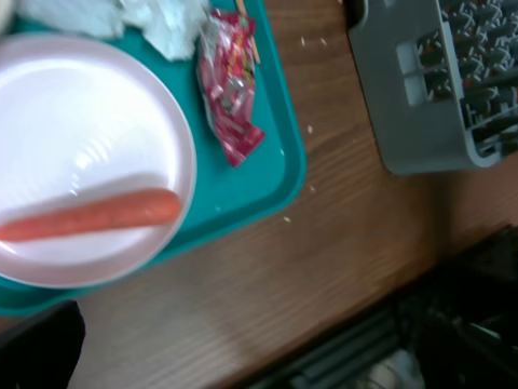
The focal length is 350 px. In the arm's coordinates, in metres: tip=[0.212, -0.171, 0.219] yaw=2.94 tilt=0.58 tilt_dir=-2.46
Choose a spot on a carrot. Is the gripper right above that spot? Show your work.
Carrot: pixel (149, 206)
Where the gripper would land: (148, 230)
Error right in the image ≈ -0.002 m
Error up in the image ≈ 0.021 m
Image right, in the arm's axes = (cos(yaw), sin(yaw)) = (cos(2.94), sin(2.94)) = (-0.980, 0.200)
Image up, in the arm's axes = (-sin(yaw), cos(yaw)) = (-0.200, -0.980)
Move = error right × image right + error up × image up = -0.002 × (-0.980, 0.200) + 0.021 × (-0.200, -0.980) = (-0.002, -0.021) m
Goal = tip + move = (0.212, -0.171) + (-0.002, -0.021) = (0.210, -0.192) m
Length of the move = √((-0.002)² + (-0.021)²) = 0.021 m
Lined up (within 0.02 m)? 0.021 ≥ 0.02, so no
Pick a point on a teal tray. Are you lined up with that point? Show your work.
Teal tray: pixel (245, 192)
Where the gripper would land: (148, 230)
Error right in the image ≈ 0.089 m
Error up in the image ≈ 0.033 m
Image right, in the arm's axes = (cos(yaw), sin(yaw)) = (cos(2.94), sin(2.94)) = (-0.980, 0.200)
Image up, in the arm's axes = (-sin(yaw), cos(yaw)) = (-0.200, -0.980)
Move = error right × image right + error up × image up = 0.089 × (-0.980, 0.200) + 0.033 × (-0.200, -0.980) = (-0.094, -0.015) m
Goal = tip + move = (0.212, -0.171) + (-0.094, -0.015) = (0.118, -0.186) m
Length of the move = √((-0.094)² + (-0.015)²) = 0.095 m
Lined up (within 0.02 m)? 0.095 ≥ 0.02, so no
